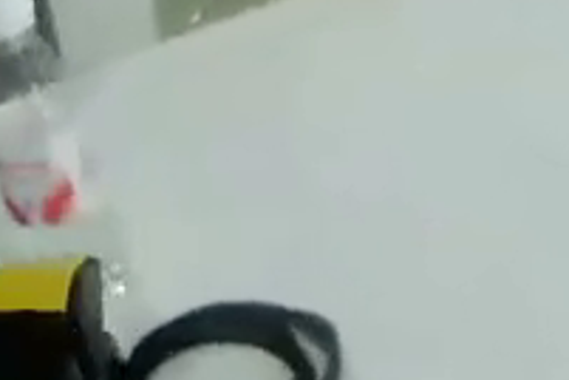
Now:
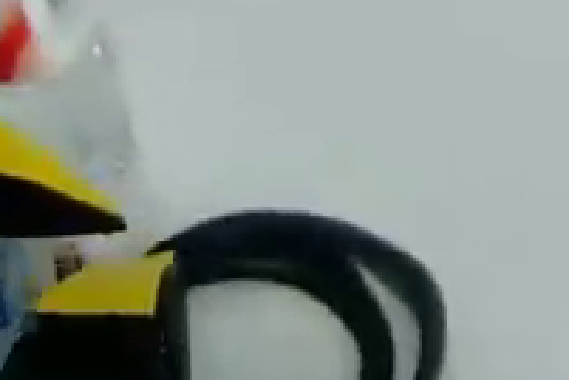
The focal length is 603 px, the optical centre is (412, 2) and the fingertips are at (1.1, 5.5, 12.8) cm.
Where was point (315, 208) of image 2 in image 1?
[261, 297]
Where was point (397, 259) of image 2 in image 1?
[314, 321]
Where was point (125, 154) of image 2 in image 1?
[126, 281]
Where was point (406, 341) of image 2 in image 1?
[321, 369]
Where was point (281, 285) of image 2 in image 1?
[238, 345]
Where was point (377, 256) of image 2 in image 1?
[303, 321]
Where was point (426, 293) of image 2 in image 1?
[330, 339]
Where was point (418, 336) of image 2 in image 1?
[327, 365]
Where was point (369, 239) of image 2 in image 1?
[297, 312]
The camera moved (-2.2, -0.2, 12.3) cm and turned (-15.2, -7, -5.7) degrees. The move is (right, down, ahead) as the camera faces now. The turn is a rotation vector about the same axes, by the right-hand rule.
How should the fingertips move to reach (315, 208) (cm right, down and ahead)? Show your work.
Match in image 1: (261, 297)
Lens distortion: too large to triangulate
Depth ≈ 20.0 cm
Right of the camera ≈ -3.4 cm
Down from the camera ≈ 7.2 cm
Offset = (right, down, depth) − fingertips = (-3.4, 7.2, 20.0) − (1.1, 5.5, 12.8) = (-4.5, 1.7, 7.2) cm
Would closing now pinch that exact spot? no
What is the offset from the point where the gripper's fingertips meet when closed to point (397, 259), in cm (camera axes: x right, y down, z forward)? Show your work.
Match in image 1: (314, 321)
Lens distortion: too large to triangulate
Depth ≈ 17.3 cm
Right of the camera ≈ -0.5 cm
Down from the camera ≈ 7.9 cm
Offset = (right, down, depth) − fingertips = (-0.5, 7.9, 17.3) − (1.1, 5.5, 12.8) = (-1.6, 2.4, 4.5) cm
Would closing now pinch that exact spot? no
